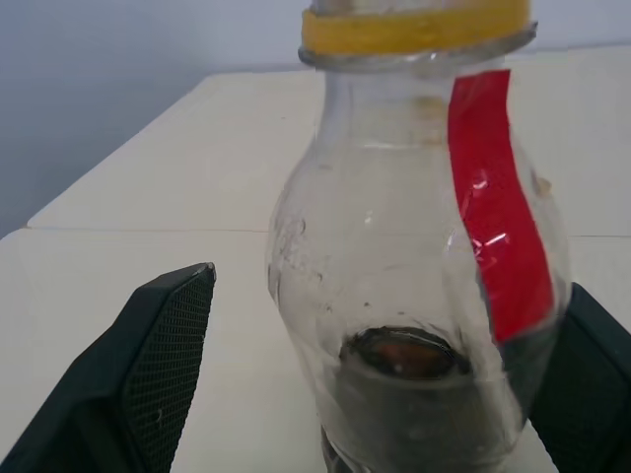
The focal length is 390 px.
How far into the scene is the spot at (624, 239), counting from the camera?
about 0.211 m

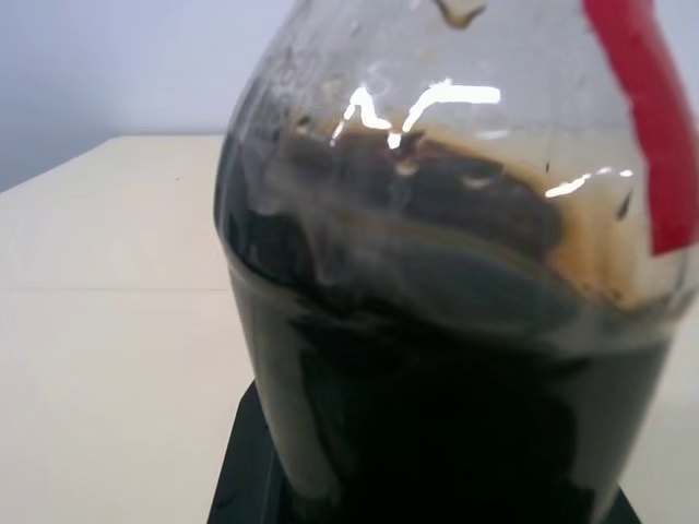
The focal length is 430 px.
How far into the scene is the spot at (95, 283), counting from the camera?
about 0.270 m

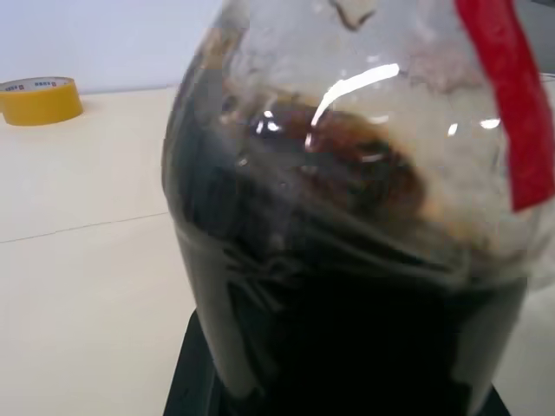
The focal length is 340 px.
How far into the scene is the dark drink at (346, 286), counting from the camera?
about 0.084 m

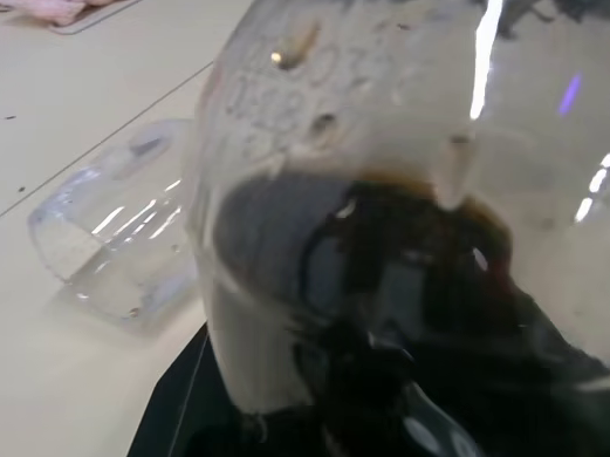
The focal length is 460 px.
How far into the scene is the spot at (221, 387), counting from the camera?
about 0.066 m

